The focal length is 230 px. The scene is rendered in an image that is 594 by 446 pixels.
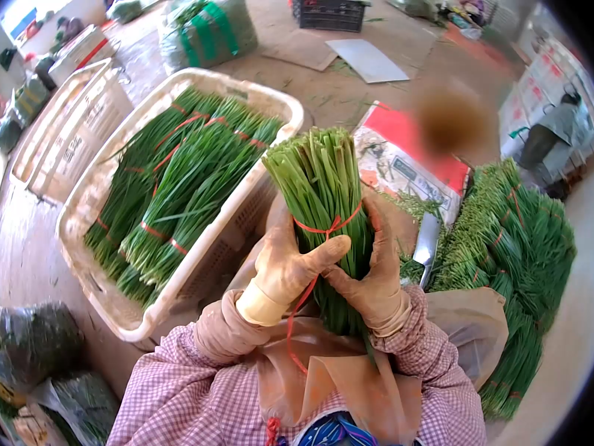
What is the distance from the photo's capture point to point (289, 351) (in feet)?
0.81

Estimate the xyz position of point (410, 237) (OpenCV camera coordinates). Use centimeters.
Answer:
(42.4, 5.1, 77.5)

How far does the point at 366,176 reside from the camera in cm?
83.7

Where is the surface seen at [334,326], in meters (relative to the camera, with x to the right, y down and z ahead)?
(0.057, 0.146, 0.299)

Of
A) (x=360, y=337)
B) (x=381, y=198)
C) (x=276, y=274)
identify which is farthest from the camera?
(x=381, y=198)

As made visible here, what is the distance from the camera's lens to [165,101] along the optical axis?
564mm

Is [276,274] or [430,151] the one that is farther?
[430,151]

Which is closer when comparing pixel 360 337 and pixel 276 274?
pixel 276 274

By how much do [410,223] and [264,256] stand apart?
72.6cm

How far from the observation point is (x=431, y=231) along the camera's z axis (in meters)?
0.78

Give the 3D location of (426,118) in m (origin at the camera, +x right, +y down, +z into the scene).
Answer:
(0.698, -0.542, 0.969)

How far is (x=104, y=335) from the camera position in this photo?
62.3cm

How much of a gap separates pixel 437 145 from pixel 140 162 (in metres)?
1.22

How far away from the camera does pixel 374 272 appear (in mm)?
243

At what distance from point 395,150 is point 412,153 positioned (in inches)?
3.84

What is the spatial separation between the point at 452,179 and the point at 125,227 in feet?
4.10

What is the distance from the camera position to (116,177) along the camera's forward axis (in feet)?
1.77

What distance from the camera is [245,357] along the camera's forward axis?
10.59 inches

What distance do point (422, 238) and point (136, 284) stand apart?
0.93m

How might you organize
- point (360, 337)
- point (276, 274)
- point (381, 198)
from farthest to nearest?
point (381, 198)
point (360, 337)
point (276, 274)

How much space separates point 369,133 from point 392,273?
81.5 cm

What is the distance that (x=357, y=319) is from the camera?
288mm
